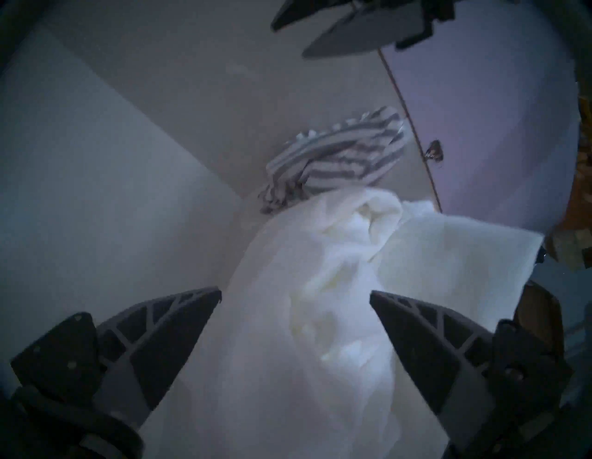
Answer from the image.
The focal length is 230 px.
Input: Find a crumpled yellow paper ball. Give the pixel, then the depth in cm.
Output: I'd need a view that shows the crumpled yellow paper ball, and this one doesn't.
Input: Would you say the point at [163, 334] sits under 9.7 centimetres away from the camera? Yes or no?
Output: Yes
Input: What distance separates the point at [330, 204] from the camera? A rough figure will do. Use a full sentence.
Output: The range from the camera to the point at [330, 204] is 26 centimetres.
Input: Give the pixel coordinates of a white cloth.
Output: [321, 288]
